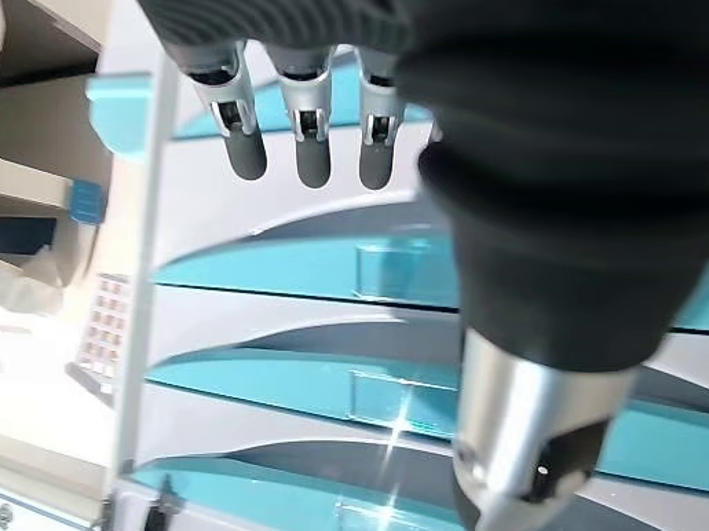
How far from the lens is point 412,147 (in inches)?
9.99

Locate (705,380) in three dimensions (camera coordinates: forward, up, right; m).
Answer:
(0.190, -0.050, 0.150)

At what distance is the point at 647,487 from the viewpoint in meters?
0.19

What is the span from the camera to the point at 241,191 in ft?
0.99

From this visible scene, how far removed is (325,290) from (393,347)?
0.174 feet

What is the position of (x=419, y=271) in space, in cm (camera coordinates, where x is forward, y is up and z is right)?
(23.2, -0.4, 3.4)

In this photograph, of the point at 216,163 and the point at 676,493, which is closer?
the point at 676,493

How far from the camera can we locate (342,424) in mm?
239

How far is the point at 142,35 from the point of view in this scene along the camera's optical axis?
48.0 centimetres

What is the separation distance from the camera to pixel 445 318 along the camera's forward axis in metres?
0.23

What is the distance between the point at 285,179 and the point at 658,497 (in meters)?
0.26

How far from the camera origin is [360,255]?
246mm

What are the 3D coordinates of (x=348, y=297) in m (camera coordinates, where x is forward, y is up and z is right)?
(0.250, -0.019, -0.004)

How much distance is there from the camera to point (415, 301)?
9.16 inches

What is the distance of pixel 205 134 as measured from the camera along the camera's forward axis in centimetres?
33.0

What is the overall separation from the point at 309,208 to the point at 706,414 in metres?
0.22

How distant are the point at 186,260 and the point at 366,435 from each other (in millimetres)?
176

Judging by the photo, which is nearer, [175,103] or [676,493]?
[676,493]

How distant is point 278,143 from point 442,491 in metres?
0.23

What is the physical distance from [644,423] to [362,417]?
0.429 ft
